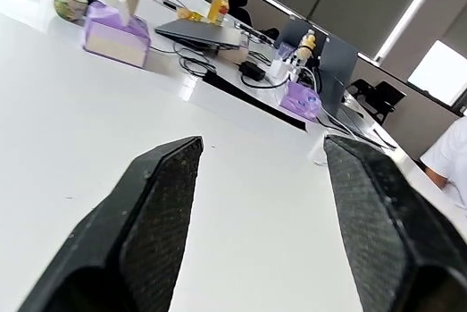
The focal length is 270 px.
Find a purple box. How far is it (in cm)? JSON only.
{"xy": [109, 38], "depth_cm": 46.9}
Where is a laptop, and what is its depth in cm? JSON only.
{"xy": [169, 31], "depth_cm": 75.9}
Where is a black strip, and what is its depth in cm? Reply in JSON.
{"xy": [212, 79], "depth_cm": 64.2}
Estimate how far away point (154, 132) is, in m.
0.370
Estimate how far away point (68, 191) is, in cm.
23.7
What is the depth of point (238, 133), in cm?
49.5
